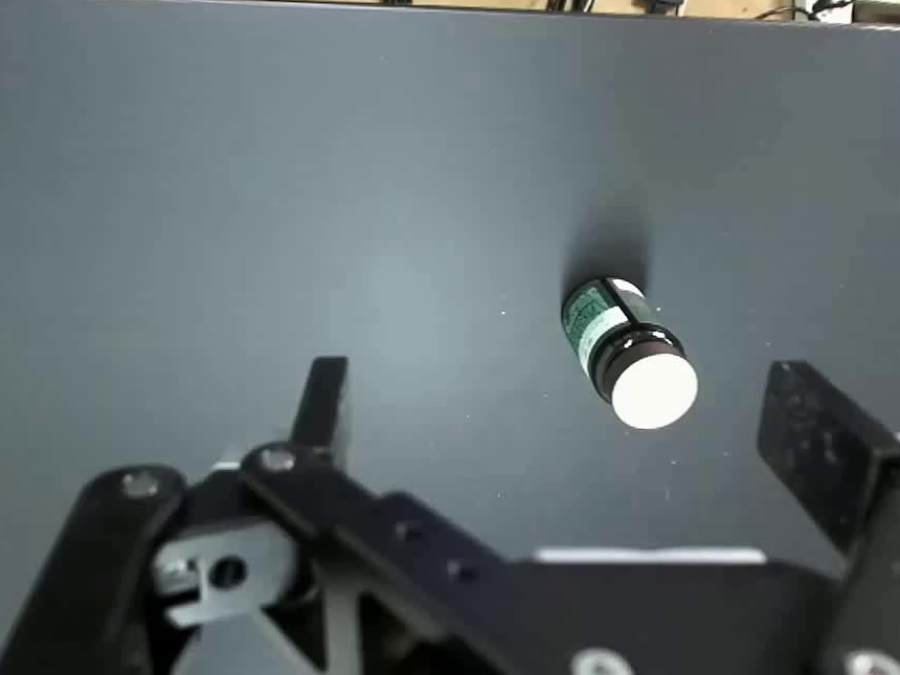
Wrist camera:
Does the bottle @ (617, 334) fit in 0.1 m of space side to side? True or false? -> True
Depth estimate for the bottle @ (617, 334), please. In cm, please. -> 50.9
